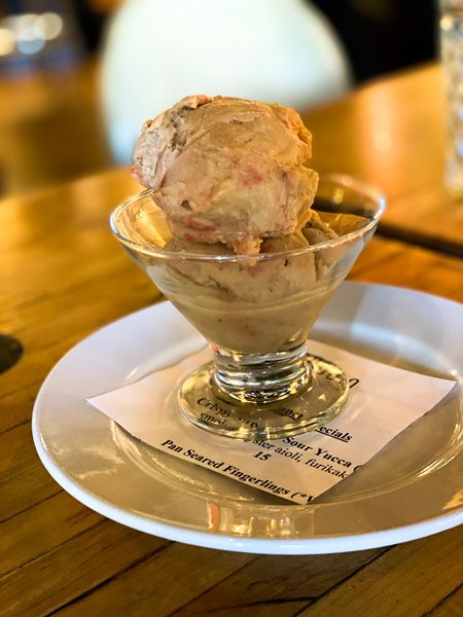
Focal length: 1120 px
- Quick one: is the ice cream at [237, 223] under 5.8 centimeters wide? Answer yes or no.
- no
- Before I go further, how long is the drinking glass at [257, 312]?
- 9.8 centimeters
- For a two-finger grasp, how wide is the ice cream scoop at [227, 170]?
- 6.2 centimeters
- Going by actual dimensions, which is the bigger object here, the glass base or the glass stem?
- the glass base
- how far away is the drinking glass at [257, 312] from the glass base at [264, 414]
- 3.9 centimeters
